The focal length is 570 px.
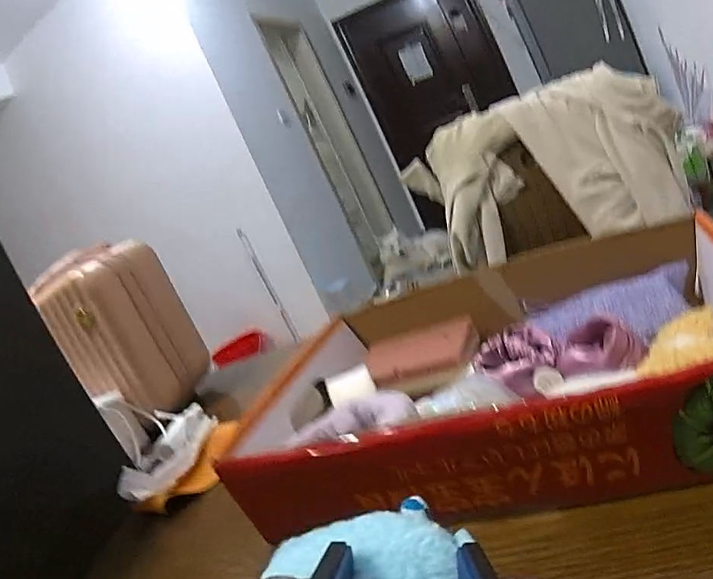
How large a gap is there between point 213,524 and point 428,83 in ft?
14.90

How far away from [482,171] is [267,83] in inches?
97.05

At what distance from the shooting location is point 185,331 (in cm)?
74.1

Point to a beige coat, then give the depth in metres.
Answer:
(556,178), 1.062 metres

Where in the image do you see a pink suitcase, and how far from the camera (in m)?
[119, 324], 0.643 m

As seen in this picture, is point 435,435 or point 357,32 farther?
point 357,32

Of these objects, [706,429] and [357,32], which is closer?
[706,429]

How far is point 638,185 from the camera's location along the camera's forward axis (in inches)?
38.29

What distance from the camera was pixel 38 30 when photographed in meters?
2.83

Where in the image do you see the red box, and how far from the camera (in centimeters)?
(556,477), 24.7 centimeters

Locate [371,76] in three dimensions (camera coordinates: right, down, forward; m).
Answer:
(0.093, -1.809, 4.570)

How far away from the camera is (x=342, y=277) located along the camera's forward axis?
330.9 cm

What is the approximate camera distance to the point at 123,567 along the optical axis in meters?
0.40

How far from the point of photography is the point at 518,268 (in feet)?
1.47

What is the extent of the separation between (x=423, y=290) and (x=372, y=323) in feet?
0.19

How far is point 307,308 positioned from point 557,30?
197.3 centimetres

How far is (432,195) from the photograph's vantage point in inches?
48.55

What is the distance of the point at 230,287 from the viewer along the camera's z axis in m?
3.09

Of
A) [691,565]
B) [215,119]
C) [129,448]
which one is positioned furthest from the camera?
[215,119]

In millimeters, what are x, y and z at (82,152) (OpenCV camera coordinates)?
(-1598, -882, 3035)
